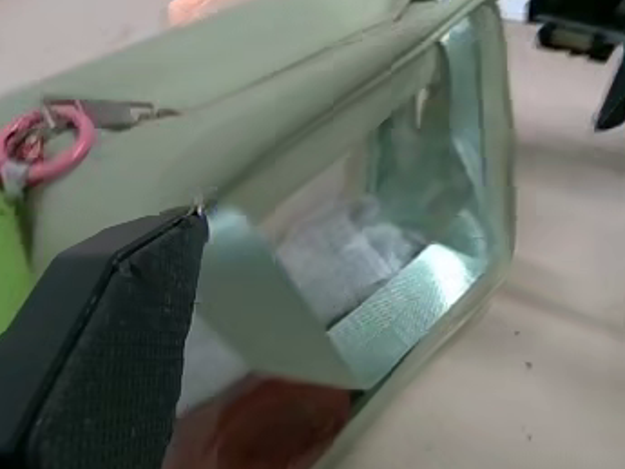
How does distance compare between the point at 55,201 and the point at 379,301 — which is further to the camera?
the point at 379,301

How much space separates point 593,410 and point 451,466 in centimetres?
6.7

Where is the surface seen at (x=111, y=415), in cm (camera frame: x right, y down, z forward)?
(-1.9, 1.8, 7.3)

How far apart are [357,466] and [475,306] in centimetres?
8.2

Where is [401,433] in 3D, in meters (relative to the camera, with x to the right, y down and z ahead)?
(0.033, 0.073, 0.266)

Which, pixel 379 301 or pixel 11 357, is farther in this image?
pixel 379 301

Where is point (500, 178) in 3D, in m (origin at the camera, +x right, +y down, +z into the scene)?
(0.074, -0.022, 0.275)

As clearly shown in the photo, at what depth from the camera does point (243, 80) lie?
20.5cm

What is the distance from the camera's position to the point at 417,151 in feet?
0.92

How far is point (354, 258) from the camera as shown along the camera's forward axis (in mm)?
276

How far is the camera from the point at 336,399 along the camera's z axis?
9.94 inches

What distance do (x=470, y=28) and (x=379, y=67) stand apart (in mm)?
53

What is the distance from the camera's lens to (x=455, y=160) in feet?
0.90

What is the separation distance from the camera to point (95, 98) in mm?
198

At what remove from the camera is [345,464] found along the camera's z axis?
10.00 inches

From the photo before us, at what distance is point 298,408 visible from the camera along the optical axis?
246mm

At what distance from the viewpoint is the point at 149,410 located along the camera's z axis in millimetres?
84

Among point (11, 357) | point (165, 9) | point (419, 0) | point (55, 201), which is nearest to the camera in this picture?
point (11, 357)

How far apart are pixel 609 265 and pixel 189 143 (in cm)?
24.0

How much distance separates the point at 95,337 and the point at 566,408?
0.819ft

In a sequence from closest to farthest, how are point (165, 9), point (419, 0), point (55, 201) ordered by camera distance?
point (55, 201) → point (419, 0) → point (165, 9)

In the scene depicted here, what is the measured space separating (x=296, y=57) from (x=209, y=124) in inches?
1.86

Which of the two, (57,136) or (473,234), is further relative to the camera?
(473,234)
